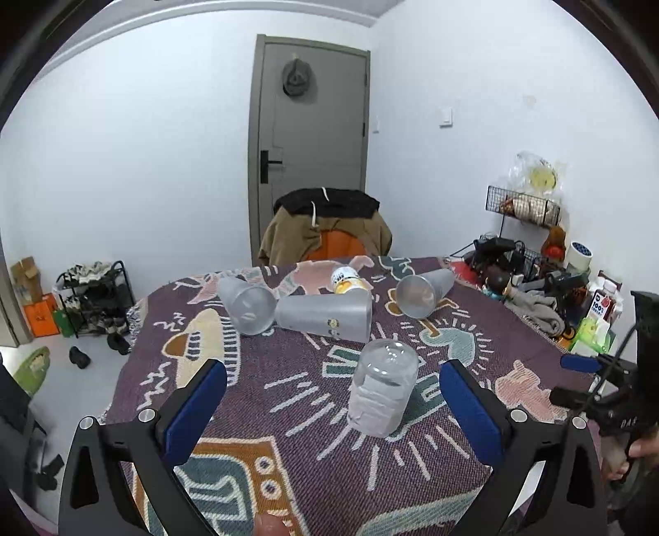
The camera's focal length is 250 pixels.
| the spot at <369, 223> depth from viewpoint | 115.5 centimeters |
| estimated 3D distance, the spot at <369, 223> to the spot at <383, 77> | 122.8 centimeters |
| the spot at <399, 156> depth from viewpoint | 141.3 centimeters |
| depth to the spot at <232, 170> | 149.0 centimeters |
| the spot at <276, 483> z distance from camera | 19.1 centimeters |
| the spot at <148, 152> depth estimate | 118.1 centimeters |
